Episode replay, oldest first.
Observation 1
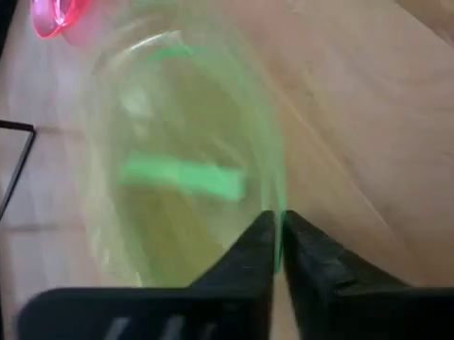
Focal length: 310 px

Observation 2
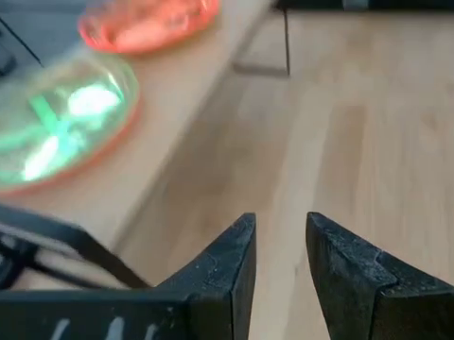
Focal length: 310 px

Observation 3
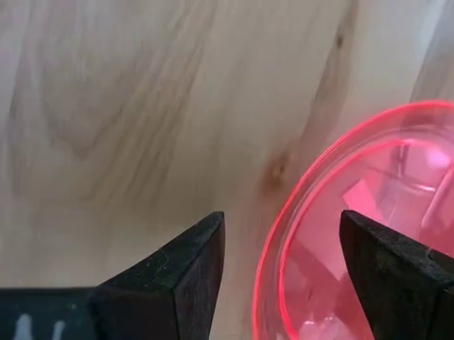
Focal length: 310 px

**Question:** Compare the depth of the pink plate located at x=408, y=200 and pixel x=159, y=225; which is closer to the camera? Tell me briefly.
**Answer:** Pixel x=159, y=225, I think.

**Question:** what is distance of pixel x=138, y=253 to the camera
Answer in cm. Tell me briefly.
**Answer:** It's about 11 cm away.

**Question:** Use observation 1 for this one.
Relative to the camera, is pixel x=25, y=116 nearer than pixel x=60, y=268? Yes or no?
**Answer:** No.

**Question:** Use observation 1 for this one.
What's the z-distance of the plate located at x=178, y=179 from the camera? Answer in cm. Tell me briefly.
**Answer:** Around 16 cm.

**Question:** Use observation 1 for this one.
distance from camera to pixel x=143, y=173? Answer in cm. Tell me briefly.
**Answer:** It's roughly 19 cm from the lens.

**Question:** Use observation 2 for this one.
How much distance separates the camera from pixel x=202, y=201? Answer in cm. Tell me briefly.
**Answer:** Maybe 38 cm.

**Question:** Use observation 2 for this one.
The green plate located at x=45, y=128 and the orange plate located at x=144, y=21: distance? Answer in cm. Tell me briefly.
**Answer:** The distance is about 17 cm.

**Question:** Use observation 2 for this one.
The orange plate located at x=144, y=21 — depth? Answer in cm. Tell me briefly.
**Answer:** 37 cm from the camera.

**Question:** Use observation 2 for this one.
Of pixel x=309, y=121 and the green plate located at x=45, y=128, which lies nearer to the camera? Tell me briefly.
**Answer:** Should be the green plate located at x=45, y=128.

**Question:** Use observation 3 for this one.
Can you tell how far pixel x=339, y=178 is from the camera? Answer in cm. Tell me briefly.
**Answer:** 12 cm from the camera.

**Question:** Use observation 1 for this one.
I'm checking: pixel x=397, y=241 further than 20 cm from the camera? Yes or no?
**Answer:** No.

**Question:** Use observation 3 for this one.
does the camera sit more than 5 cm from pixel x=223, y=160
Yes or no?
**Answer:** Yes.

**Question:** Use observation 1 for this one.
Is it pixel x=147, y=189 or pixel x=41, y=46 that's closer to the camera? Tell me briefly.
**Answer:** Pixel x=147, y=189 is nearer.

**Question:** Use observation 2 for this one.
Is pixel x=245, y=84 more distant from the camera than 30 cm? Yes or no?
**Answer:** Yes.

